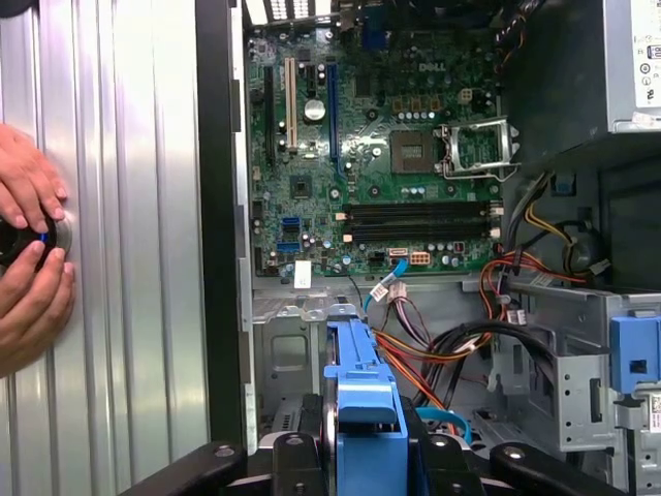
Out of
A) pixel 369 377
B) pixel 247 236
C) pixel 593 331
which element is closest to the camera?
pixel 369 377

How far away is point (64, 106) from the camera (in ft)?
1.347

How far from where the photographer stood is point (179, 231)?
0.413 metres

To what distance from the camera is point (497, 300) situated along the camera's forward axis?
15.21 inches

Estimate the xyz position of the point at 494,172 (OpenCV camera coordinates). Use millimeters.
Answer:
(159, -79, 396)

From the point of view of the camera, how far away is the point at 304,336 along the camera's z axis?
41.5cm

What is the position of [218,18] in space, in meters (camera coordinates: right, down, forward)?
(-0.067, -0.140, 0.240)

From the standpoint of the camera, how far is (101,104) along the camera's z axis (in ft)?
1.350

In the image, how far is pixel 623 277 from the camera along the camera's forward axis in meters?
0.385

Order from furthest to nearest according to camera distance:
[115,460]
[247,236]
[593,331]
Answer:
[115,460], [593,331], [247,236]

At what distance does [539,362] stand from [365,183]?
0.217m

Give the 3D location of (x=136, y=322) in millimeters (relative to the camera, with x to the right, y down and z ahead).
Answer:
(-196, 70, 412)

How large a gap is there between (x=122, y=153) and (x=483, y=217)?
1.208ft

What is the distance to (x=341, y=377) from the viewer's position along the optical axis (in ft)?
0.447

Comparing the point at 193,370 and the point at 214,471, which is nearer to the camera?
the point at 214,471

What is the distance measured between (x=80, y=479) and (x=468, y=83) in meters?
0.557

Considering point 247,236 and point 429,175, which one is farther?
point 429,175

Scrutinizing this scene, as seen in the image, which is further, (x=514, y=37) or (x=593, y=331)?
(x=514, y=37)

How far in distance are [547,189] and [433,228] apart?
130mm

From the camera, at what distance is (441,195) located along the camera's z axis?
40.3cm

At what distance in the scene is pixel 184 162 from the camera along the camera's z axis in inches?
16.26

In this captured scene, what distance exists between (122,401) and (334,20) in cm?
43.3

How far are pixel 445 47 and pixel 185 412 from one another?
1.478ft
